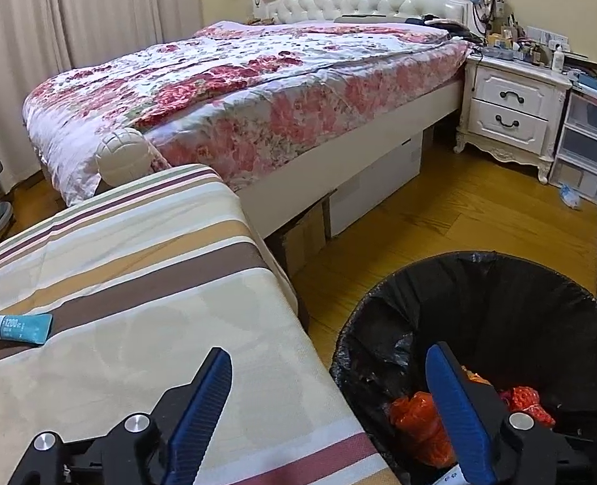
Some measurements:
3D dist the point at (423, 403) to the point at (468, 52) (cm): 172.8
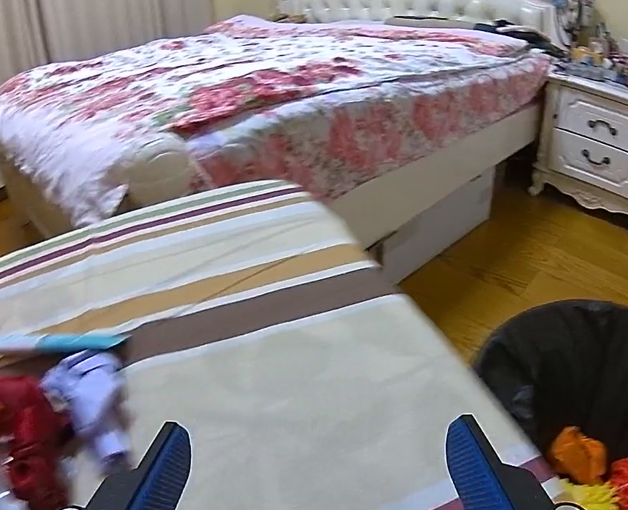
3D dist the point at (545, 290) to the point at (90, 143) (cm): 126.0
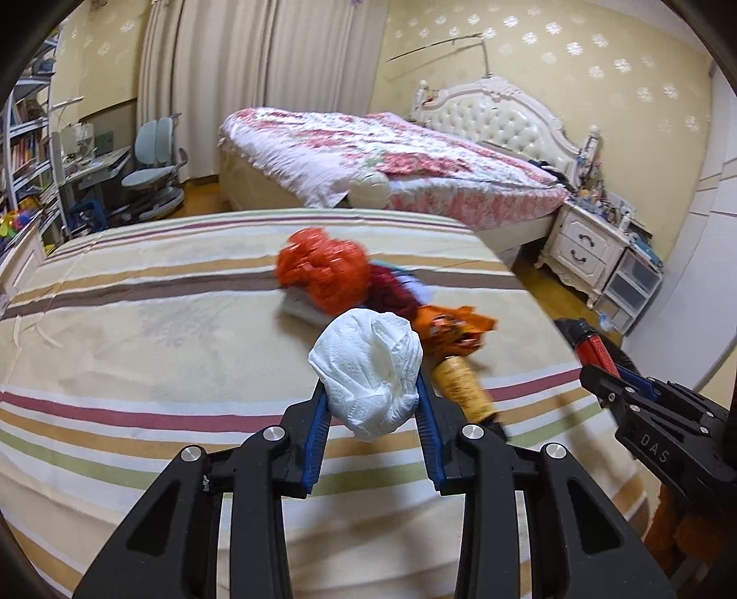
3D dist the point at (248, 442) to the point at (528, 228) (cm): 165.5
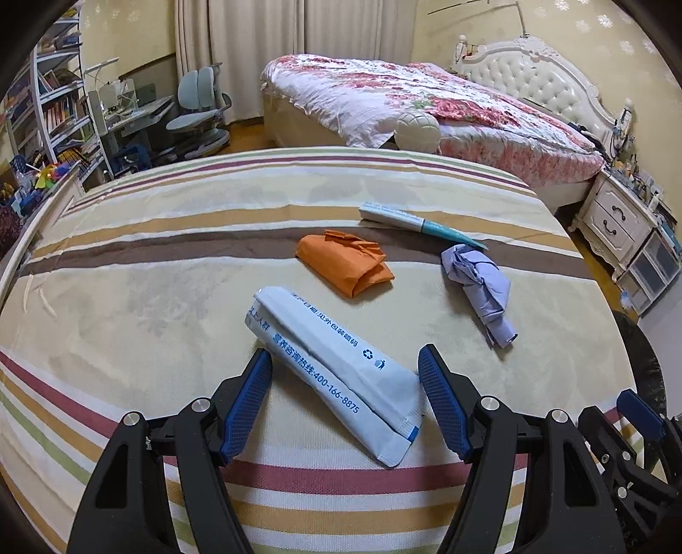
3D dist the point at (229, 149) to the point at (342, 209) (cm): 215.1
